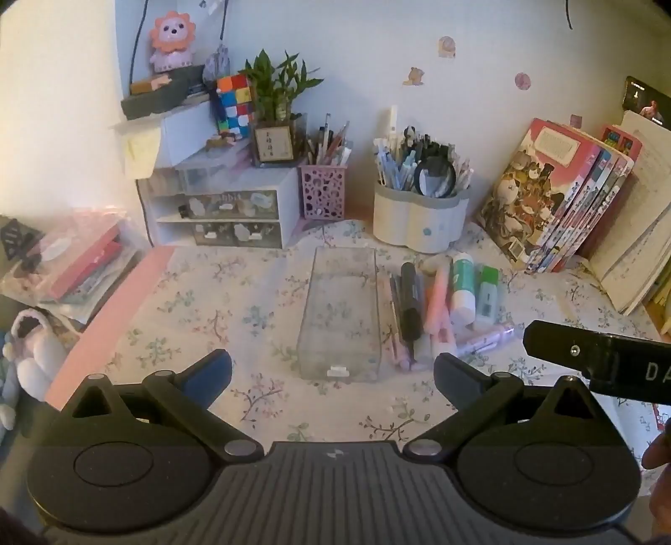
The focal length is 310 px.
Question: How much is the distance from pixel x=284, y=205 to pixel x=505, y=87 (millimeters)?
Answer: 411 mm

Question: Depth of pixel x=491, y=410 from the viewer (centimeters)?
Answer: 7.1 cm

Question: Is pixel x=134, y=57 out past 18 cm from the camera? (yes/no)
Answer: Yes

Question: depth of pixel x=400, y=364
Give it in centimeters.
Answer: 28.8 cm

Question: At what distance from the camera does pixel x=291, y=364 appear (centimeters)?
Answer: 29.7 cm

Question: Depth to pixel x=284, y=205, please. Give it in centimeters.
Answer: 42.8 cm

